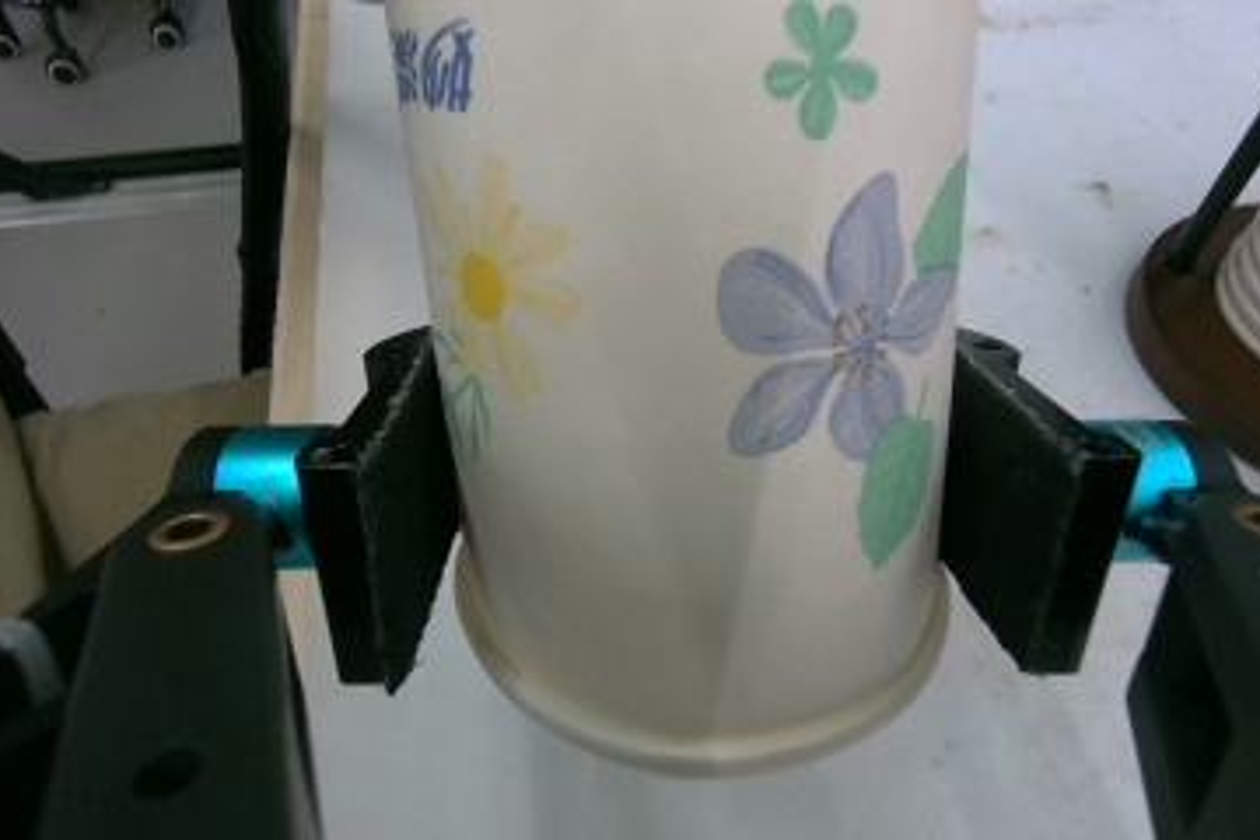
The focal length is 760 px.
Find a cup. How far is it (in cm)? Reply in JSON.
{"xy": [687, 162], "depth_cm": 6.5}
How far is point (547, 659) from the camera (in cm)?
8.8
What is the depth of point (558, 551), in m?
0.08
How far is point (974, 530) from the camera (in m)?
0.09
